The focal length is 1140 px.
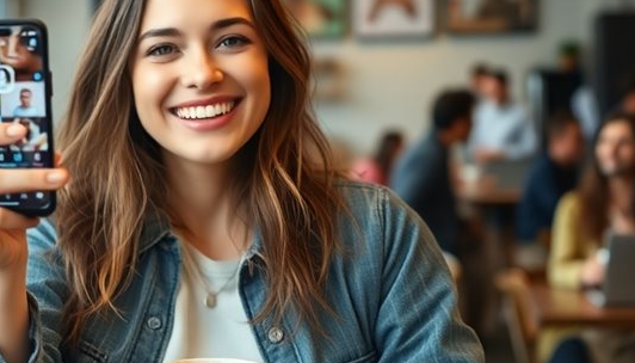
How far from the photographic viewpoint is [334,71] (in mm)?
10587

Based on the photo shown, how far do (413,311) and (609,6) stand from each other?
30.2 ft

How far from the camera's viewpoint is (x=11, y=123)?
1221mm

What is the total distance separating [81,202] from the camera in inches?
62.0

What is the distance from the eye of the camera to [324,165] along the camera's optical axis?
1.65 meters

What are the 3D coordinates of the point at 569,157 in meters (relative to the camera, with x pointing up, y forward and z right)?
(0.13, 6.04, 1.29)

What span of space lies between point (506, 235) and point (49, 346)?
7.10m

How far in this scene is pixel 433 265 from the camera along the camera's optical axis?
1.55m

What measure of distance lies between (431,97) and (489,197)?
2.80 m

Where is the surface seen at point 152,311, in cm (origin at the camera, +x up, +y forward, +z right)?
(-17, 151, -22)

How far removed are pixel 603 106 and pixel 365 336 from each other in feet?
28.7

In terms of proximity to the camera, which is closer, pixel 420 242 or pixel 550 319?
pixel 420 242

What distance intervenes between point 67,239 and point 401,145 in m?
6.42

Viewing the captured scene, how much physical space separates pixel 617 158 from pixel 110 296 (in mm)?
3133

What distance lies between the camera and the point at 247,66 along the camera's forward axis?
1.48m

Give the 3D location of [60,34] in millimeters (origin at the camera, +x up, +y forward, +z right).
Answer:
(1399, 10662, -2442)

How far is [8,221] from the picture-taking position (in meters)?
1.19

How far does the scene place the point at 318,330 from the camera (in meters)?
1.50

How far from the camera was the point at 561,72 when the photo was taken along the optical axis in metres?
10.1

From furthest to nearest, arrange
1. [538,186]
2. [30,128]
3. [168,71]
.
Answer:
[538,186] → [168,71] → [30,128]

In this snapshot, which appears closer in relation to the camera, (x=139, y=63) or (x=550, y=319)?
(x=139, y=63)

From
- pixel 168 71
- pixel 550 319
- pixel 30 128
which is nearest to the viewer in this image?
pixel 30 128

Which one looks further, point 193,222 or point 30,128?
point 193,222
